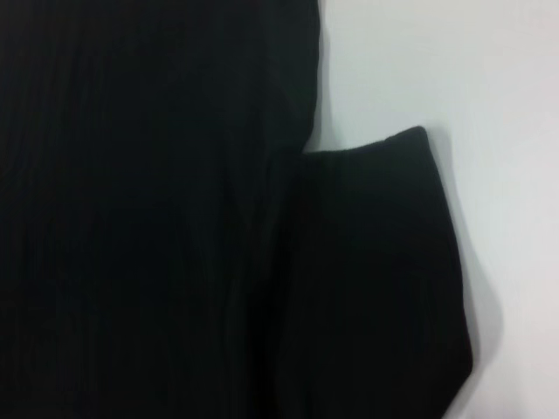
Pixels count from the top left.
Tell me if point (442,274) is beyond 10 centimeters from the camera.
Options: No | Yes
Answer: Yes
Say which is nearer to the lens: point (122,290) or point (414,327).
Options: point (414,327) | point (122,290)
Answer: point (414,327)
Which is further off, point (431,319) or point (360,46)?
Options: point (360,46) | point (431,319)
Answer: point (360,46)
